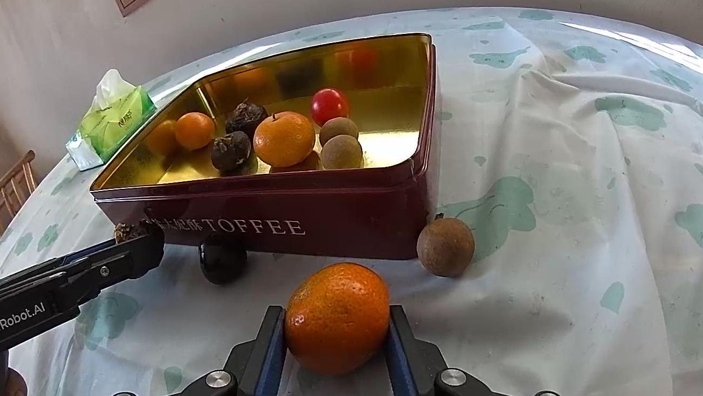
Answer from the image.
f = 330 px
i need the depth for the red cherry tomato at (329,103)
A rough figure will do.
The depth is 22 centimeters.
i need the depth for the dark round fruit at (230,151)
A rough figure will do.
The depth is 23 centimeters.
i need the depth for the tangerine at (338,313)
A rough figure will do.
The depth is 10 centimeters.
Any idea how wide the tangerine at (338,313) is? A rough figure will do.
Just about 4 centimeters.
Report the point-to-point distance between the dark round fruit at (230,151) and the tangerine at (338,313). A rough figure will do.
It's about 17 centimeters.
